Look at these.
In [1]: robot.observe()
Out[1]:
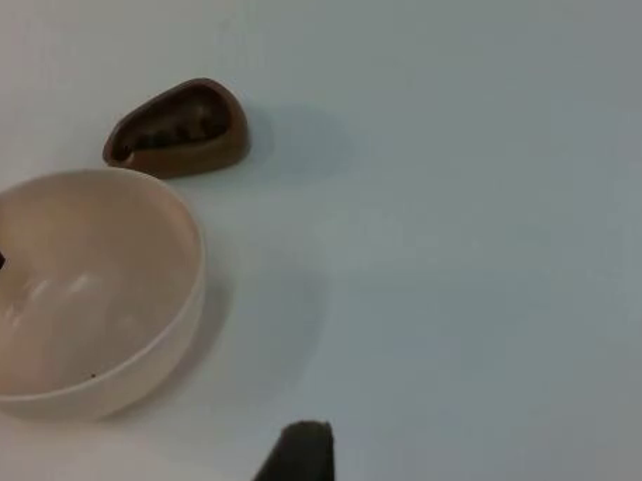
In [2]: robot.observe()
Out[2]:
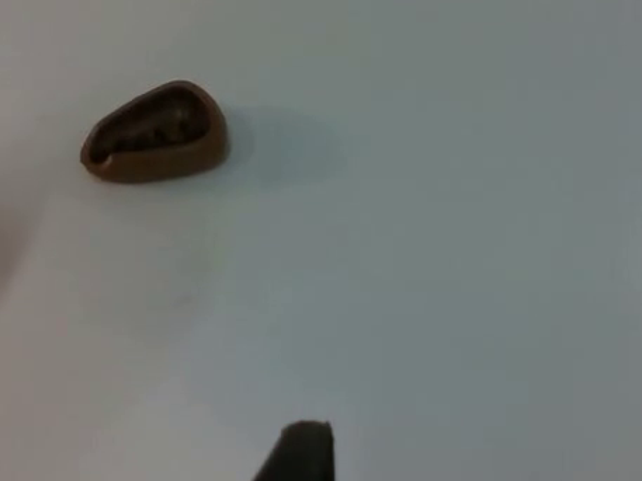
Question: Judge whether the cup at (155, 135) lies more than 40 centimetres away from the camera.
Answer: yes

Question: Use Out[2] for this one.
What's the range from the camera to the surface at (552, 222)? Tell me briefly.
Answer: Roughly 50.7 centimetres from the viewpoint.

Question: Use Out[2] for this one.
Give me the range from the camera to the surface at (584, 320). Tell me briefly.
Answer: Maybe 45.8 centimetres.

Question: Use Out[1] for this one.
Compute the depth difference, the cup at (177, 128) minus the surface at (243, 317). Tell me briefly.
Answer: 8.7 centimetres farther.

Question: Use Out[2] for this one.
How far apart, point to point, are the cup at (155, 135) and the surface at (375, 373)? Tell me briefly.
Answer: Straight line: 23.1 centimetres.

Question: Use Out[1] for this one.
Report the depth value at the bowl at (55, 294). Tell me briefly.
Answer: The camera is 51.1 centimetres from the bowl at (55, 294).

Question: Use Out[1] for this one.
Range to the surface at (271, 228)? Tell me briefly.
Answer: I'd estimate 52.7 centimetres.

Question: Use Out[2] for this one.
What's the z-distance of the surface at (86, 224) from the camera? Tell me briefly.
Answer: Estimated at 54.6 centimetres.

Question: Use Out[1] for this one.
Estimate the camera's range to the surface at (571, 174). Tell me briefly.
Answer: 52.6 centimetres or so.

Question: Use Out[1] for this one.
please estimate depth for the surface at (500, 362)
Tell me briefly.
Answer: About 44.4 centimetres from the camera.

